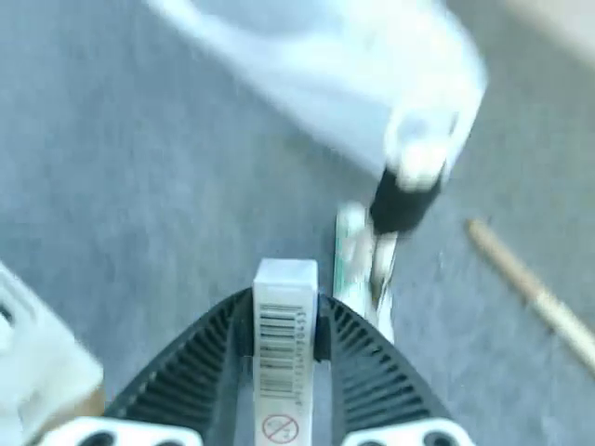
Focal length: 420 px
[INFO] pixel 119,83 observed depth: 36cm
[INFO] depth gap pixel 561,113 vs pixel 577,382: 13cm
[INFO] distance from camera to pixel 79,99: 35cm
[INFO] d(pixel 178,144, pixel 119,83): 9cm
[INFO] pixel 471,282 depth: 28cm
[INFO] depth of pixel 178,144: 33cm
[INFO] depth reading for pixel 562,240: 30cm
